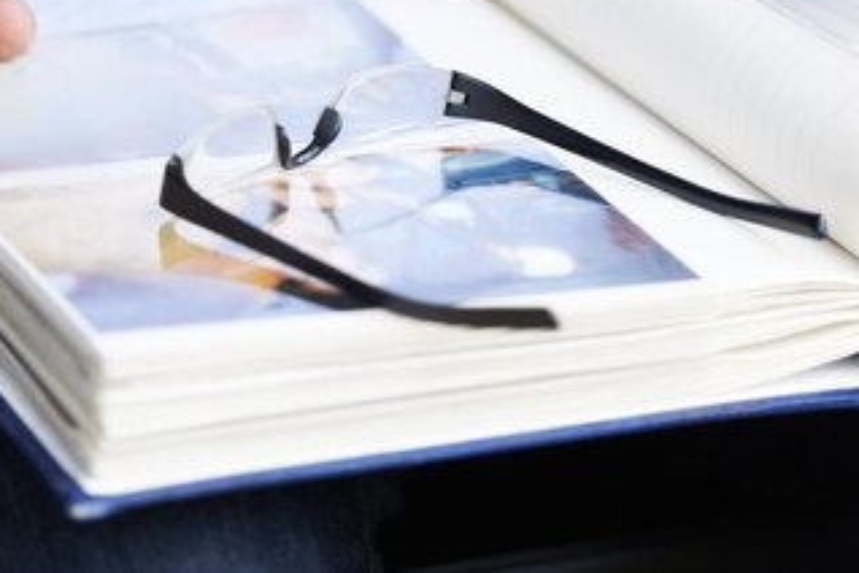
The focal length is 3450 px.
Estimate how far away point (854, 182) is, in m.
0.975
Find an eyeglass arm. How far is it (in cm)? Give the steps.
Position in the image: (330, 274)
Edge pixels: (163, 198), (557, 328)
Size in the image = sqrt((557 - 163)**2 + (328 - 198)**2) = 415 px
Actual size ~ 11.5 cm
Depth = focal length * actual size / size in the image = 3450 * 11.5 / 415 = 95.6 cm
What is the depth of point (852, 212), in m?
0.975
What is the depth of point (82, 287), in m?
0.918
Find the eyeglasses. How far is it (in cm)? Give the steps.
Position in the image: (366, 131)
Edge pixels: (166, 168), (819, 217)
Size in the image = sqrt((819 - 166)**2 + (217 - 168)**2) = 655 px
Actual size ~ 19.3 cm
Depth = focal length * actual size / size in the image = 3450 * 19.3 / 655 = 101.7 cm
